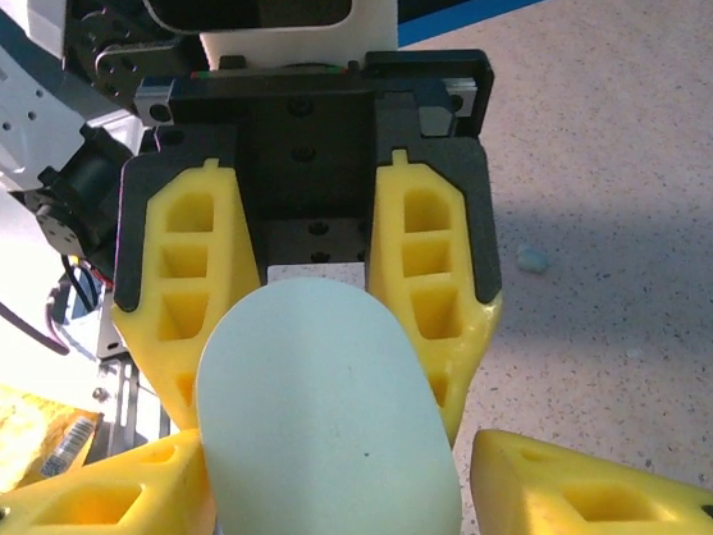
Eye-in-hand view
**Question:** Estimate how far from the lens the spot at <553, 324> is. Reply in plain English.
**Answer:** I'd say 37 centimeters.

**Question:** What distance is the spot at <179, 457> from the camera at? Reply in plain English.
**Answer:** 8 centimeters or so.

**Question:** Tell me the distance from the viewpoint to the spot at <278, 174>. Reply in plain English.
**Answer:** Somewhere near 14 centimeters.

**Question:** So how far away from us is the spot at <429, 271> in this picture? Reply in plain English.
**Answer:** About 12 centimeters from the camera.

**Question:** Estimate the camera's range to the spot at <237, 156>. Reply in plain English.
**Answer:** 12 centimeters.

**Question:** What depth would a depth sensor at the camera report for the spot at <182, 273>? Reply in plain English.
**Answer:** It's roughly 11 centimeters from the lens.

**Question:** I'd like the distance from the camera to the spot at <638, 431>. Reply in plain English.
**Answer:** Estimated at 31 centimeters.

